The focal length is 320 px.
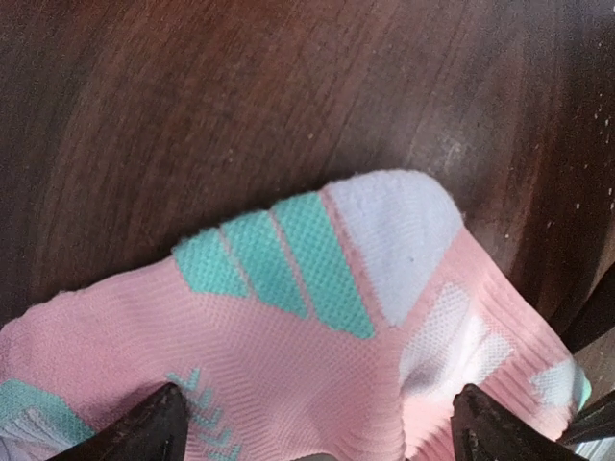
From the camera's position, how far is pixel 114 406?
8.1 cm

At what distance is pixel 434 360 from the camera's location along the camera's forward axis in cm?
9.8

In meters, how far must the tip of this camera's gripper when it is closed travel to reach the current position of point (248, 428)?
0.026

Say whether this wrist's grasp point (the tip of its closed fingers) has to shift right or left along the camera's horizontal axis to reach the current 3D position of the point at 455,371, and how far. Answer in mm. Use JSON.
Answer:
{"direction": "right", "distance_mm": 51}

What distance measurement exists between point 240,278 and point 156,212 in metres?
0.031

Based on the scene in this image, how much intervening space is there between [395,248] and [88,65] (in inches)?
4.17

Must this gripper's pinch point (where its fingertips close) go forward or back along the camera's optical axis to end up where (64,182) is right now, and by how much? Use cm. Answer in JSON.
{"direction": "back", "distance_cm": 1.8}

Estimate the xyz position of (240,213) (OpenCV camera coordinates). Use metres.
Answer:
(-0.021, -0.008, 0.090)

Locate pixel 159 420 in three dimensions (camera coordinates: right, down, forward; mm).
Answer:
(-44, 50, 74)

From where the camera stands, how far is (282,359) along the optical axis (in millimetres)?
91

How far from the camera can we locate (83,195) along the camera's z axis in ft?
0.254

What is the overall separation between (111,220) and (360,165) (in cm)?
7.6

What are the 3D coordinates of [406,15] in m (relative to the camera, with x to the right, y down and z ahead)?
(0.031, -0.077, 0.090)

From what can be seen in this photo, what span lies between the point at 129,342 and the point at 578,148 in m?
0.205

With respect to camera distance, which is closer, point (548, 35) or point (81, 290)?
point (81, 290)

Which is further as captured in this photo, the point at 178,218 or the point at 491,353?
the point at 491,353

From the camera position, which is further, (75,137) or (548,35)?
(548,35)

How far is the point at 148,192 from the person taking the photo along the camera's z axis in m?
0.083

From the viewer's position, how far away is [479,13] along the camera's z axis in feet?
0.315

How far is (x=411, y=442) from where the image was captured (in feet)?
0.389

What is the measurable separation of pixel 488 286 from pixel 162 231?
0.363 feet

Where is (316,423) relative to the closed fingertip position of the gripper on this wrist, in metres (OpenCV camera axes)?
(-0.001, 0.008, 0.004)

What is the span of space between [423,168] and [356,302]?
0.162 feet

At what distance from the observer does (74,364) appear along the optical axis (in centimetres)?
7.7

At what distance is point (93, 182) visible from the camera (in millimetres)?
78
